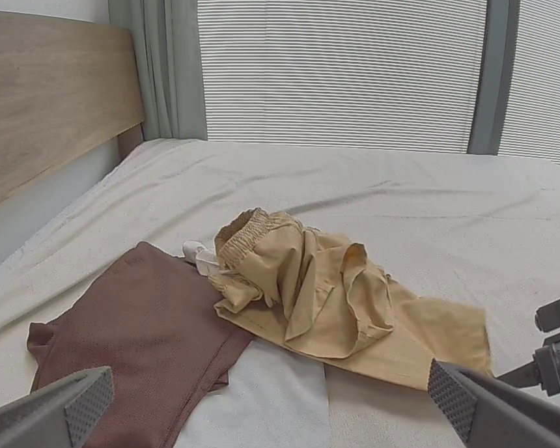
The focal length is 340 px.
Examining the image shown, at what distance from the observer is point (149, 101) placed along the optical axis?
1282 millimetres

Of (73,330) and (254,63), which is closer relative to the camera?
(73,330)

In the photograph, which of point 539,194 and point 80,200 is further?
point 539,194

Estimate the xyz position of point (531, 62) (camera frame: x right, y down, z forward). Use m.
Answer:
(1.204, -0.745, 1.281)

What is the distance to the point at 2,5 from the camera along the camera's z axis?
1.736 feet

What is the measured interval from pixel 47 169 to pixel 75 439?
83.9 cm

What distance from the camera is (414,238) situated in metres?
0.71

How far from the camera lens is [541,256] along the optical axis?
2.116 feet

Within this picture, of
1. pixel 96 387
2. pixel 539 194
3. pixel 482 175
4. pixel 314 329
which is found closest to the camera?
pixel 96 387

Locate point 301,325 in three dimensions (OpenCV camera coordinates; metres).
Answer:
(0.027, 0.126, 0.411)

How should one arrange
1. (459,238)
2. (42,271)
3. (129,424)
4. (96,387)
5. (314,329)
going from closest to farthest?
(96,387), (129,424), (314,329), (42,271), (459,238)

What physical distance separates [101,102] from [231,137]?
62.3cm

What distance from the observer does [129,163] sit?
3.481ft

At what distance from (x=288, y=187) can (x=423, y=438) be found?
717mm

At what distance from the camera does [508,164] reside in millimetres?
1304

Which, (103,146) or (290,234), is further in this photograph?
(103,146)

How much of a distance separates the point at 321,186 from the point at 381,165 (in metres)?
0.34

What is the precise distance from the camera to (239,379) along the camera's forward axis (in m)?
0.36

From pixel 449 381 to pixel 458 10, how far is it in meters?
1.74

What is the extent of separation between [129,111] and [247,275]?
1.04 metres

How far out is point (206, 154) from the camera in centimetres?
119.1

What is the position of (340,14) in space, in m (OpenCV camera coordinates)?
(0.269, -0.892, 1.277)

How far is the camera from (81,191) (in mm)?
959
